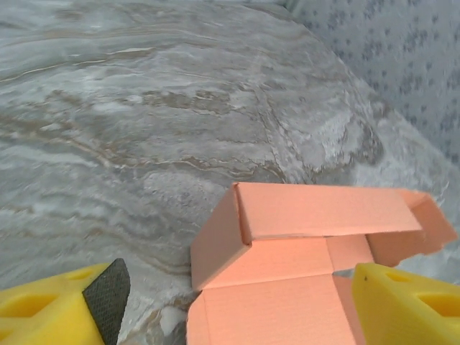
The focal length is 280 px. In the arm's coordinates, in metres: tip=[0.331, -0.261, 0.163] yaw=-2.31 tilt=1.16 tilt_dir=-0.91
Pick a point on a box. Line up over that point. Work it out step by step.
Box: at (302, 244)
Spot straight below the gripper: (162, 343)
Offset right in the image ≈ 0.128 m
Offset up in the image ≈ 0.098 m
Image right, in the arm's axes = (cos(yaw), sin(yaw)) = (cos(-2.31), sin(-2.31)) = (-0.674, -0.739)
Image up, in the arm's axes = (-sin(yaw), cos(yaw)) = (0.739, -0.674)
Move = offset right * image right + offset up * image up = 0.128 * (-0.674, -0.739) + 0.098 * (0.739, -0.674) = (-0.014, -0.161) m
New position = tip + move = (0.331, -0.261) + (-0.014, -0.161) = (0.317, -0.422) m
Length of the move = sqrt((-0.014)^2 + (-0.161)^2) = 0.162 m
Already lined up (within 0.02 m)? 0.162 >= 0.02, so no
